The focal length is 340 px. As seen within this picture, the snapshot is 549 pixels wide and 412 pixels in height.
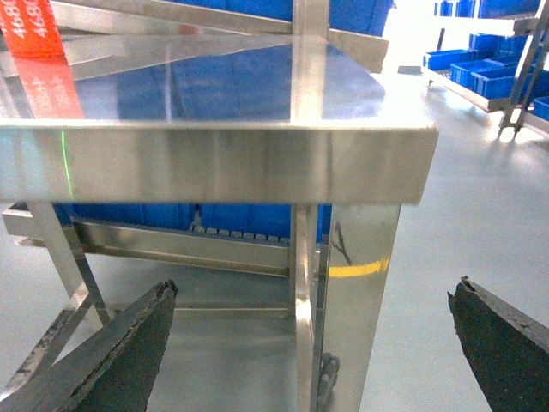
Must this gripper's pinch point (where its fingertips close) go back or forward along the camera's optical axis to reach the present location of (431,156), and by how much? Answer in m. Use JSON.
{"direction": "forward", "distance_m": 0.083}

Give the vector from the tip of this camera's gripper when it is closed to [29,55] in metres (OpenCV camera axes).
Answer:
(-0.278, -0.194, 0.268)

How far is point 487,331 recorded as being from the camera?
0.273 ft

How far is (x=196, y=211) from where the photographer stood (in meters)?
0.982

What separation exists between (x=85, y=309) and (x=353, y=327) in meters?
0.844

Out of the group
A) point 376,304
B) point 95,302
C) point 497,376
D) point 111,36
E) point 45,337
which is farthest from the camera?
point 95,302

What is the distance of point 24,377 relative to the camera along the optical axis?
685 millimetres

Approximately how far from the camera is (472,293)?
0.293 ft

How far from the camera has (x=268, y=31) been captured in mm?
686

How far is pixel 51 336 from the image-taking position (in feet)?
2.529

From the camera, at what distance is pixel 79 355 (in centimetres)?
7.3

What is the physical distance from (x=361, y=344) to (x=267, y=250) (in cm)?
71.6

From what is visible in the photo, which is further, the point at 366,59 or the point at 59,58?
the point at 366,59

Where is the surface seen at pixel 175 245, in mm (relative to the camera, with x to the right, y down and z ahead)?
(-290, 88, 958)

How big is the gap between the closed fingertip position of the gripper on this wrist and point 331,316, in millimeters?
141

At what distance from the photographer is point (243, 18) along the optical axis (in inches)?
26.59

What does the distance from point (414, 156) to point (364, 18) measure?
0.649 metres

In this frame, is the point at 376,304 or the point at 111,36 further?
the point at 111,36

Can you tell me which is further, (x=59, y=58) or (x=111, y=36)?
(x=111, y=36)

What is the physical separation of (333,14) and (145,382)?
0.774 metres

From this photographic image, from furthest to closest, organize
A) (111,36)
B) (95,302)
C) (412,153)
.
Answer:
1. (95,302)
2. (111,36)
3. (412,153)

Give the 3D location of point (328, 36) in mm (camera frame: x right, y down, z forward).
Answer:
(91, -334, 644)

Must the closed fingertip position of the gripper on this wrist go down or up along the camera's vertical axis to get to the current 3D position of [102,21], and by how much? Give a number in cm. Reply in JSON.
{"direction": "up", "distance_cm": 38.9}

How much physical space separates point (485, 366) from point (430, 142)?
12.4 centimetres

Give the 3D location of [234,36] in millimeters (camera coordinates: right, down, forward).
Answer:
(-78, -307, 592)

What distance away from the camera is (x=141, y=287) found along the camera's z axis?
3.941 ft

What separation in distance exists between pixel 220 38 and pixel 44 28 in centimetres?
28.8
